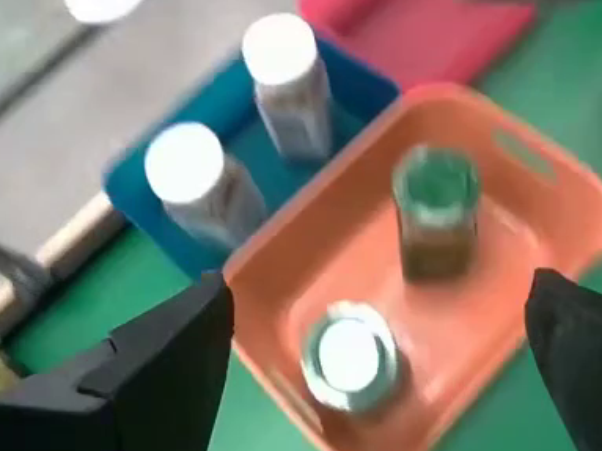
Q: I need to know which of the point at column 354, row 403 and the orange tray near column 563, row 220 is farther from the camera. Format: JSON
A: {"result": "orange tray near column 563, row 220"}
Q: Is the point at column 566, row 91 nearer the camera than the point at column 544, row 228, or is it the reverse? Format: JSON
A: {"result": "point at column 544, row 228"}
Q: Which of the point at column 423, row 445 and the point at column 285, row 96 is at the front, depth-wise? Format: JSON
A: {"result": "point at column 423, row 445"}
